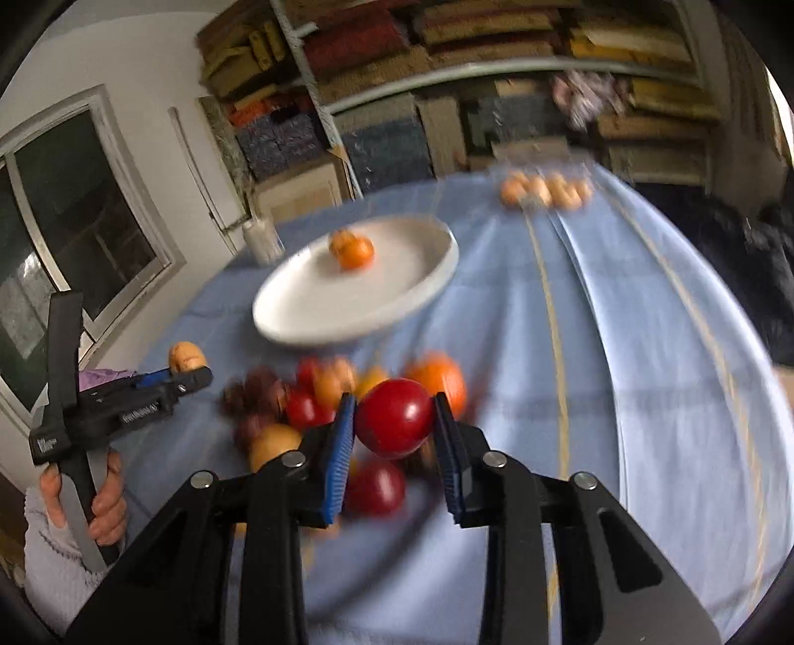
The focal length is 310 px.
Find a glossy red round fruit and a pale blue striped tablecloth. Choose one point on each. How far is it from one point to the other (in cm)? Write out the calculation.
Glossy red round fruit: pixel (395, 417), depth ≈ 10.3 cm
Pale blue striped tablecloth: pixel (596, 348), depth ≈ 20.2 cm
Difference in the image plane ≈ 16.0 cm
Depth difference = 20.2 - 10.3 = 9.9 cm
Total distance = sqrt(difference in the image plane^2 + depth difference^2) = sqrt(16.0^2 + 9.9^2) = 18.8 cm
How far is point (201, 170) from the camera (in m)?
1.23
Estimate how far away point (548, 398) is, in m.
0.19
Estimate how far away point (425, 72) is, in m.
0.94
